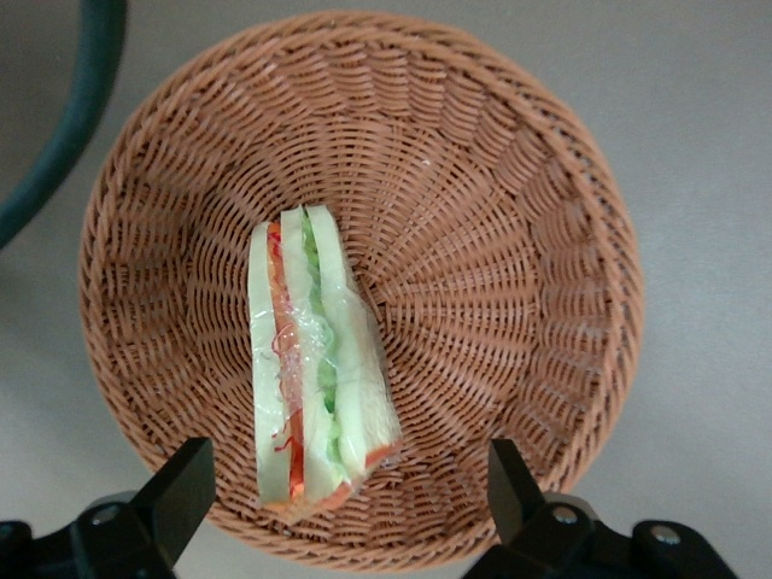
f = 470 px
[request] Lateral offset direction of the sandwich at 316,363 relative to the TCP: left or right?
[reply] Left.
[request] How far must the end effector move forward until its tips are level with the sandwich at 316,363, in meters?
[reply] 0.040 m.
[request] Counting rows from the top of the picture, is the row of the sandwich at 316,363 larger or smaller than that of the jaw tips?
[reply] Smaller.
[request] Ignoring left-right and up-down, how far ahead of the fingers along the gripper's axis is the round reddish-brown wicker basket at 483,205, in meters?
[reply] 0.109 m.
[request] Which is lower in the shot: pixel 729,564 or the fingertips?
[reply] Pixel 729,564.
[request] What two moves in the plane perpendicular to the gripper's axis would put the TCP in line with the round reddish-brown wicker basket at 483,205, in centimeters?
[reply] Right: 6.4 cm, up: 8.5 cm.
